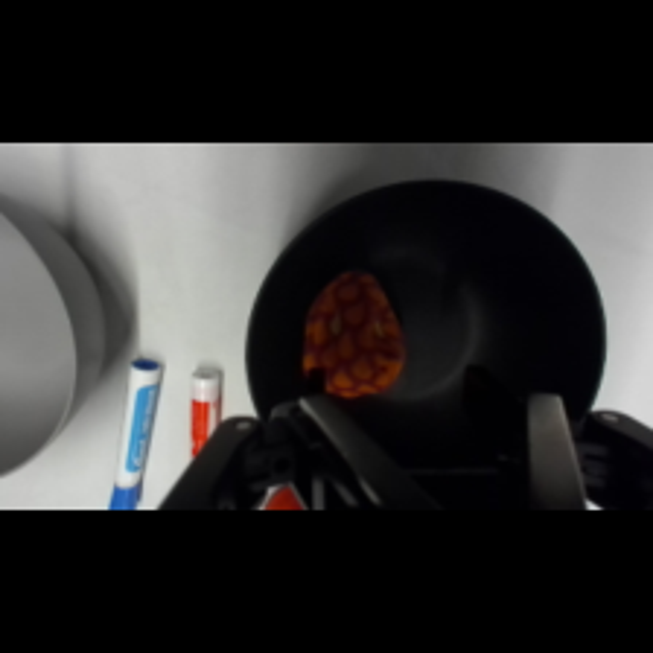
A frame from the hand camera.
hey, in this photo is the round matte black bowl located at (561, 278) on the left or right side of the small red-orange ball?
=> right
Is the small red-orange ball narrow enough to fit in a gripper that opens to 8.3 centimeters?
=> yes
